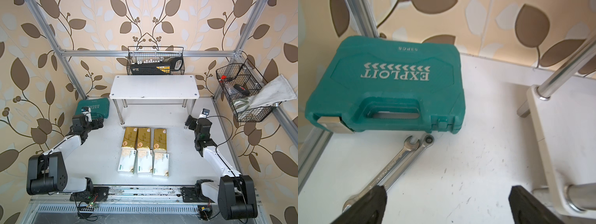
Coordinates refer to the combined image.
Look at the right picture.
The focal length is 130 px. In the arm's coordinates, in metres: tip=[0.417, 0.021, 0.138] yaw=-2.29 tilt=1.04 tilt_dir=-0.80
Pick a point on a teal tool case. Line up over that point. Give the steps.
Teal tool case: at (387, 86)
Spot straight below the gripper: (437, 200)
Offset right in the picture ≈ -0.095 m
Offset up in the picture ≈ 0.152 m
Picture right, in the arm's axes = (cos(yaw), sin(yaw)) = (cos(-2.29), sin(-2.29)) = (-0.659, -0.752)
Picture up, in the arm's axes = (-sin(yaw), cos(yaw)) = (0.752, -0.659)
Move = offset right × picture right + offset up × picture up = -0.095 × (-0.659, -0.752) + 0.152 × (0.752, -0.659) = (0.177, -0.029) m
Goal = tip + move = (0.417, 0.021) + (0.177, -0.029) = (0.594, -0.008) m
Length of the move = √(0.177² + (-0.029)²) = 0.179 m
Lined up to begin with (within 0.02 m)? 0.179 ≥ 0.02, so no
